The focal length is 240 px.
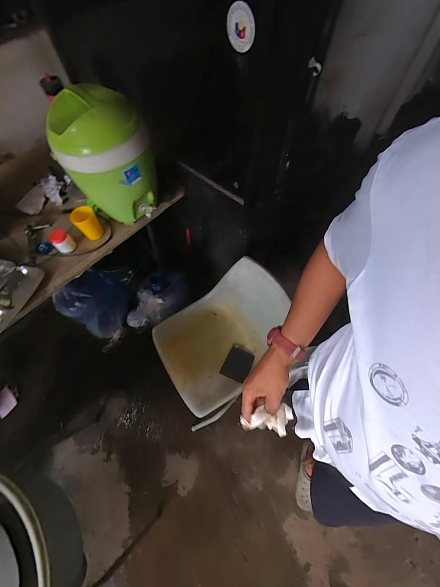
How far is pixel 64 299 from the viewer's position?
46.49 inches

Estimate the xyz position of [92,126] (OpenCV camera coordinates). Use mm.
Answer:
(-326, -426, 618)

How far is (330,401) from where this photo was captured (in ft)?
1.239

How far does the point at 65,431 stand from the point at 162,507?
619mm

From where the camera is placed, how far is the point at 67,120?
0.649 metres

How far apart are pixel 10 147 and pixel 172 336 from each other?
3.710 feet

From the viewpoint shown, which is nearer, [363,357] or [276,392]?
[363,357]

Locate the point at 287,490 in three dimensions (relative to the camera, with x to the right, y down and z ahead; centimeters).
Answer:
(32.2, 93.3, 114.6)

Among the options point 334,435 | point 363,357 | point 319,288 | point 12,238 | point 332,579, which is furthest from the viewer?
point 332,579

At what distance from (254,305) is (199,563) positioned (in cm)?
115.0

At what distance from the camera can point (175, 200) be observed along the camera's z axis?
1036 mm

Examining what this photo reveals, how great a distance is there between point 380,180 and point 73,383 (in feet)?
5.074

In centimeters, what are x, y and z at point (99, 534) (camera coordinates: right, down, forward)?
(-55.0, 110.4, 110.9)

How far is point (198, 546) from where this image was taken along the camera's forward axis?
107.3cm

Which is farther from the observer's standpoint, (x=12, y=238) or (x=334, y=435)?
(x=12, y=238)

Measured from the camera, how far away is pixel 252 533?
110.0 cm

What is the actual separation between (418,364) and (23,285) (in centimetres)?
104.8

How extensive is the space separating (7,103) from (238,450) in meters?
1.886

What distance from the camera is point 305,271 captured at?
0.444 m

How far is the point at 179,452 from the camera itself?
1.251 m

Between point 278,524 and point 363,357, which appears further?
point 278,524

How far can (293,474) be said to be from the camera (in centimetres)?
116.4

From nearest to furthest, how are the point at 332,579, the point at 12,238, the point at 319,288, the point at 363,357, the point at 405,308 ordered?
the point at 405,308
the point at 363,357
the point at 319,288
the point at 12,238
the point at 332,579
